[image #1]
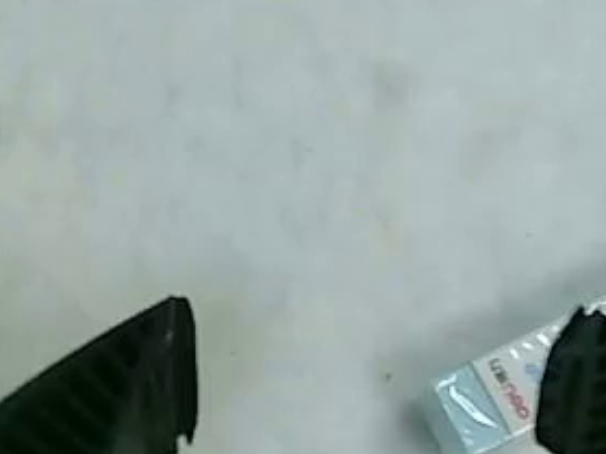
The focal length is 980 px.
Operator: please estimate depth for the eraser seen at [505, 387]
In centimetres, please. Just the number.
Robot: 19.5
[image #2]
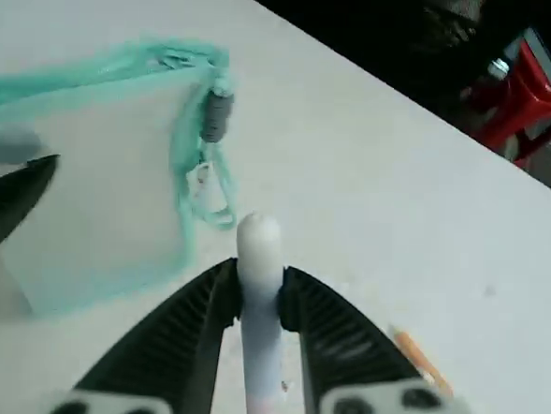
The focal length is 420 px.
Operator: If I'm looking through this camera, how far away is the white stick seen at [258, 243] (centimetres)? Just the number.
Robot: 12.2
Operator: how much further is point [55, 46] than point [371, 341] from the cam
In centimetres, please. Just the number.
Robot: 29.9
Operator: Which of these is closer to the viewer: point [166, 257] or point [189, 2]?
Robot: point [166, 257]
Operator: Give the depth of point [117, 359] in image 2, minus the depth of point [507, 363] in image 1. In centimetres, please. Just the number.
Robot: -10.6
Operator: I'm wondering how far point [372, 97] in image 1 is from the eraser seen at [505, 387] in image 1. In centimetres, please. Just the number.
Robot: 7.0
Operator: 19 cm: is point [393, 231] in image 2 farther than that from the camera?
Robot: yes
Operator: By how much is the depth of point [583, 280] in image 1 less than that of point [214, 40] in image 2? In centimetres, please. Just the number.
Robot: 22.9
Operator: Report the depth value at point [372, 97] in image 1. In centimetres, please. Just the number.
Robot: 22.2
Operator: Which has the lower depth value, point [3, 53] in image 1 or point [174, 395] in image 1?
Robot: point [174, 395] in image 1
